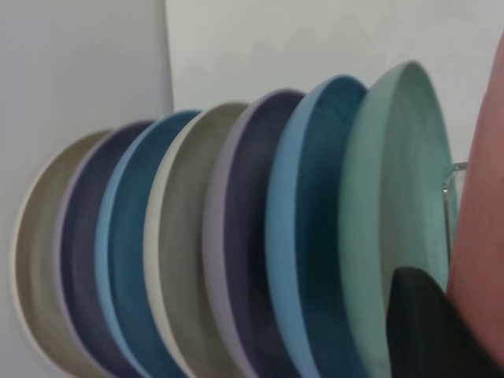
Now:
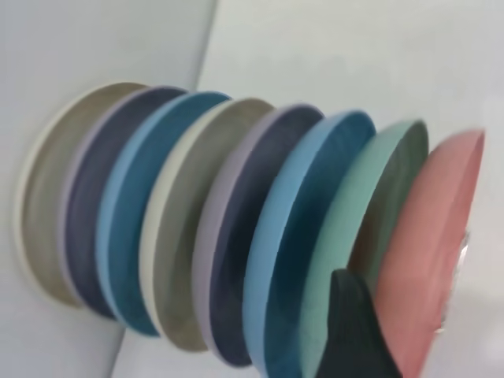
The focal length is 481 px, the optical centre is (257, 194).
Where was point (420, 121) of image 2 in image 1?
[412, 61]
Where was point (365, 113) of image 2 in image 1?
[348, 75]
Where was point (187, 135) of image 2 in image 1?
[163, 165]
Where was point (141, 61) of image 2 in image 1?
[107, 101]
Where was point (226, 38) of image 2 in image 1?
[190, 48]
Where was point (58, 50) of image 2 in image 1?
[12, 121]
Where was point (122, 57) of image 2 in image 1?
[85, 105]
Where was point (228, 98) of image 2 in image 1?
[199, 112]
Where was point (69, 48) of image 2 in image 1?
[23, 115]
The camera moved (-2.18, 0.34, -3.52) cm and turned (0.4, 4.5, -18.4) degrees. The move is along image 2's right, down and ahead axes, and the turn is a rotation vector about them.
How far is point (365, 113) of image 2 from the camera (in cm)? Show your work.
In image 1: (348, 75)
Lens distortion: small
With the camera's turn undone = (348, 75) rotated by (-0.4, -4.5, 18.4) degrees = (342, 108)
Shift in x = 342 − 365 = -23 px
Pixels from centre = 342 − 257 = 85 px
Depth = (focal length × move right − pixels from centre × move ahead) ÷ shift = (481 × (-2.18) − 85 × (-3.52)) ÷ (-23) = (-1048.58 − (-299.2)) ÷ (-23) = -749.38 ÷ (-23) = 32.6 cm
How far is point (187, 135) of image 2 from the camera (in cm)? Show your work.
In image 1: (163, 165)
Lens distortion: small
With the camera's turn undone = (163, 165) rotated by (-0.4, -4.5, 18.4) degrees = (138, 133)
Shift in x = 138 − 187 = -49 px
Pixels from centre = 138 − 257 = -119 px
Depth = (focal length × move right − pixels from centre × move ahead) ÷ shift = (481 × (-2.18) − (-119) × (-3.52)) ÷ (-49) = (-1048.58 − 418.88) ÷ (-49) = -1467.46 ÷ (-49) = 29.9 cm
